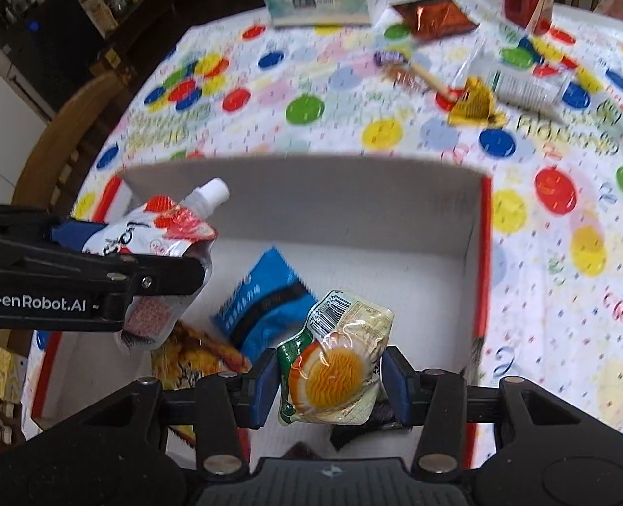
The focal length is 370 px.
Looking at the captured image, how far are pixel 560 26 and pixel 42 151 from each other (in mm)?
897

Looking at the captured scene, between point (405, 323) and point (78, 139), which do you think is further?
point (78, 139)

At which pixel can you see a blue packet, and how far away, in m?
(263, 305), 0.260 m

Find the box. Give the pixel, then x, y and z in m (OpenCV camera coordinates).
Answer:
[334, 207], at (0.016, -0.032, 0.257)

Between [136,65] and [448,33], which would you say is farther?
[136,65]

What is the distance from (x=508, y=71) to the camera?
0.307m

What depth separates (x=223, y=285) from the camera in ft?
1.044

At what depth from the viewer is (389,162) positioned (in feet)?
0.668

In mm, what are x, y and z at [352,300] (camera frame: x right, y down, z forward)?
(16, 19, 142)

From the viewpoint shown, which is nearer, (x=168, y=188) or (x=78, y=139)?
(x=168, y=188)

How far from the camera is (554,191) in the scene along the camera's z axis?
27.6 centimetres

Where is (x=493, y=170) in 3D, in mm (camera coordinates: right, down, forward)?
(165, -77, 301)

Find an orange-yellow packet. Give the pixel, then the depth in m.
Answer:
[197,354], 0.231 m

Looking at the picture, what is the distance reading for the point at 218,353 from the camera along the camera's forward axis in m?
0.232

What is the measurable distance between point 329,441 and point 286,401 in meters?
0.136

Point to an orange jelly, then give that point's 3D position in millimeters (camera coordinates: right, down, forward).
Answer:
[334, 368], at (8, 42, 129)

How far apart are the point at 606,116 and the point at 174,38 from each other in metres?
2.685

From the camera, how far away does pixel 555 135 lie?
30.0 centimetres

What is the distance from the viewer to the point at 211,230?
0.612ft

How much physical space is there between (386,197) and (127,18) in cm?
283.0

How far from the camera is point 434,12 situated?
37.2 cm
